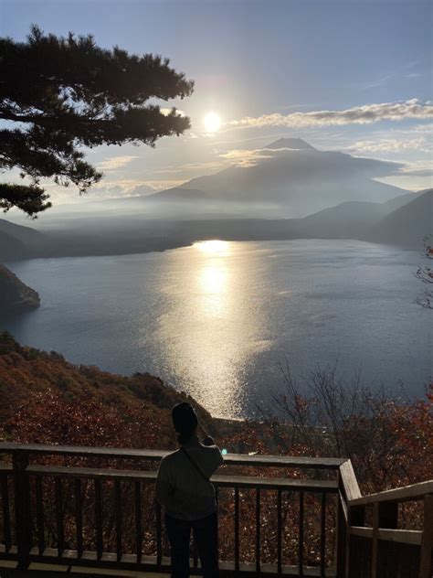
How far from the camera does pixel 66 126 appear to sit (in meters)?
10.1

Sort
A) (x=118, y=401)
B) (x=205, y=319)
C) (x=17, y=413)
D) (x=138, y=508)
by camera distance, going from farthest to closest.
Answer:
1. (x=205, y=319)
2. (x=118, y=401)
3. (x=17, y=413)
4. (x=138, y=508)

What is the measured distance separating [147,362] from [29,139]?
43.7 metres

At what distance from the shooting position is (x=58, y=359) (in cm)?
4275

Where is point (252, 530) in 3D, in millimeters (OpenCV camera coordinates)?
(617, 4130, 8727)

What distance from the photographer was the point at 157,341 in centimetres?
5984

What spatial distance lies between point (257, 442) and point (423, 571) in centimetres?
1867

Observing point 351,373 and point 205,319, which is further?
point 205,319

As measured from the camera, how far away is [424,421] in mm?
17438

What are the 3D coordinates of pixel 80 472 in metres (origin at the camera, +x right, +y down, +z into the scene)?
(-0.96, 1.30, 3.62)

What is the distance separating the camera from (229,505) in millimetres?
11969

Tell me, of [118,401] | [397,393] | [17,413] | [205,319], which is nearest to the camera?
[17,413]

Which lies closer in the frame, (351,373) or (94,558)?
(94,558)

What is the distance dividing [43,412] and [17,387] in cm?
897

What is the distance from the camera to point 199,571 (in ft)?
11.7

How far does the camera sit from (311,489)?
11.1 feet

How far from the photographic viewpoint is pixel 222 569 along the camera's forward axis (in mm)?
3570

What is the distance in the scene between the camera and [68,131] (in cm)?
1020

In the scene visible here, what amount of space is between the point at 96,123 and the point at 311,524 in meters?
8.50

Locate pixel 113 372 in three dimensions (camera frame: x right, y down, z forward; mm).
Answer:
(-10141, 8248, 50375)

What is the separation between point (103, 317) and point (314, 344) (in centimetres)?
3199

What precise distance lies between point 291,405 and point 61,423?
26.8 m

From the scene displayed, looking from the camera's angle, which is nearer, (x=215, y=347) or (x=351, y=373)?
(x=351, y=373)
